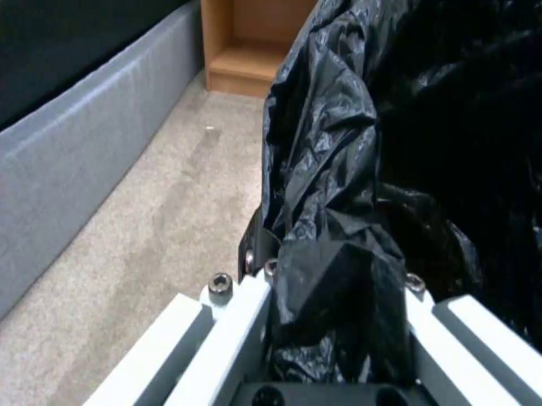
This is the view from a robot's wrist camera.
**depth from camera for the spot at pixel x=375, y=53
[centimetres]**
About 14.8 cm.

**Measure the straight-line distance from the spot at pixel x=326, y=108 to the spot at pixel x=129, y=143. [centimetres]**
About 64.7 cm.

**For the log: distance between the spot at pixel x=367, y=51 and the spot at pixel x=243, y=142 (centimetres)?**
About 65.4 cm.

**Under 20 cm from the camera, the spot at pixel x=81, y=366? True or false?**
False.

